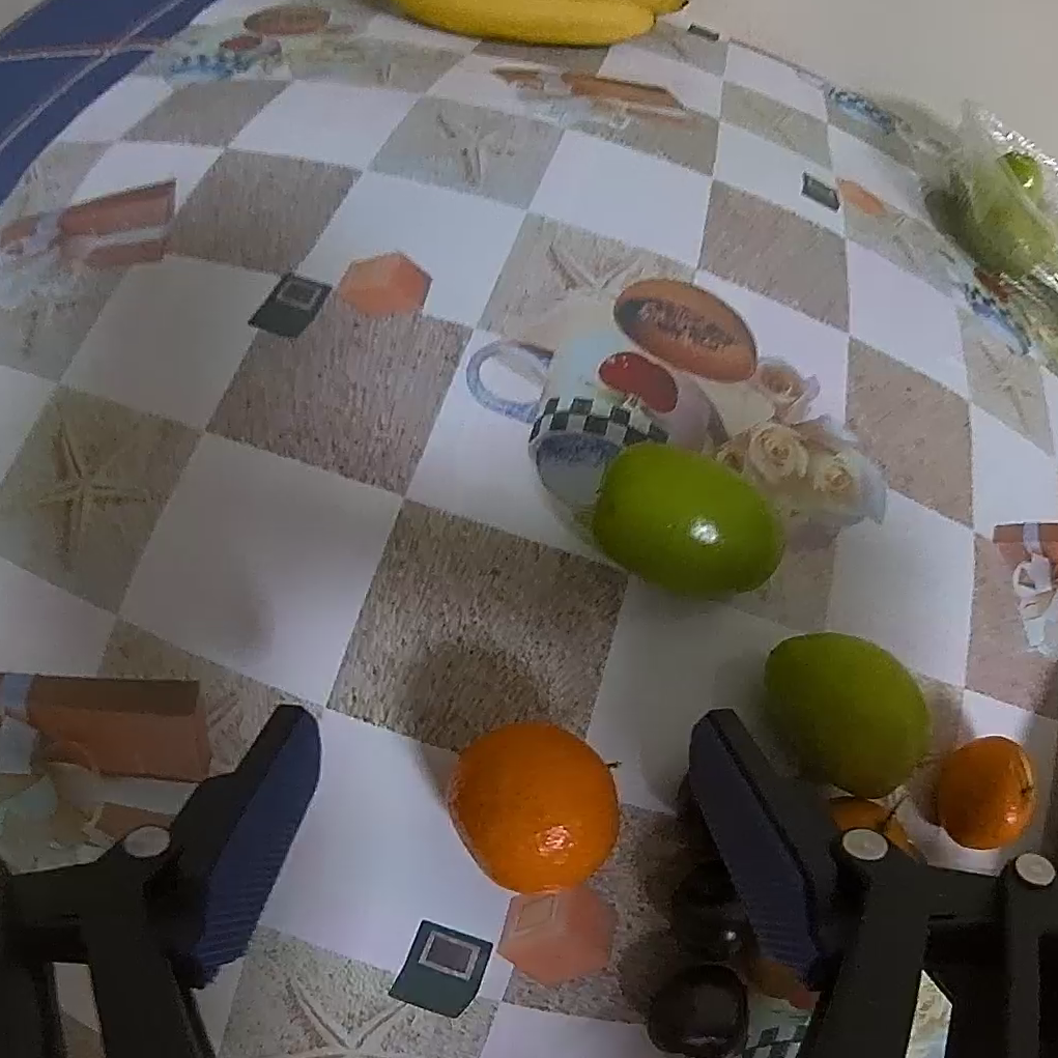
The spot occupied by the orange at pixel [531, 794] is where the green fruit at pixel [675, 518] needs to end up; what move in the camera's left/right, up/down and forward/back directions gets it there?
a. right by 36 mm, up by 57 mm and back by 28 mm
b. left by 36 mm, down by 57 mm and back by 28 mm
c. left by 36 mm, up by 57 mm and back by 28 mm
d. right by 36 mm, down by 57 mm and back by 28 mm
b. left by 36 mm, down by 57 mm and back by 28 mm
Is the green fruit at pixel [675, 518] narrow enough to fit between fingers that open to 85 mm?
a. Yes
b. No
a. Yes
